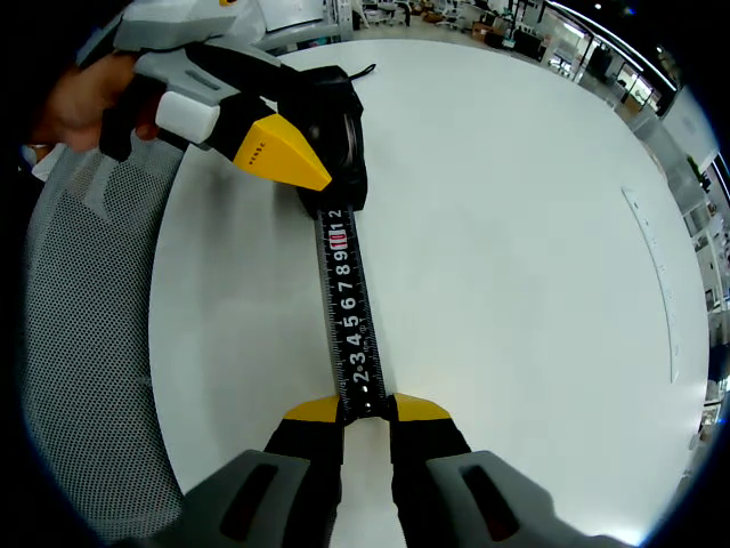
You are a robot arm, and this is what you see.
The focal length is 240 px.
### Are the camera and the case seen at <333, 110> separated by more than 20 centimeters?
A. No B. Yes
A

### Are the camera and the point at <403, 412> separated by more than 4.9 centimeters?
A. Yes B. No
A

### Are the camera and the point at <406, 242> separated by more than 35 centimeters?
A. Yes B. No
B

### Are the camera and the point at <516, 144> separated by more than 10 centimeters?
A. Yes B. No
A

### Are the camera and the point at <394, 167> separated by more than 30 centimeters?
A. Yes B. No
B

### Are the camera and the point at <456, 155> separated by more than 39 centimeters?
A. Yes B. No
B

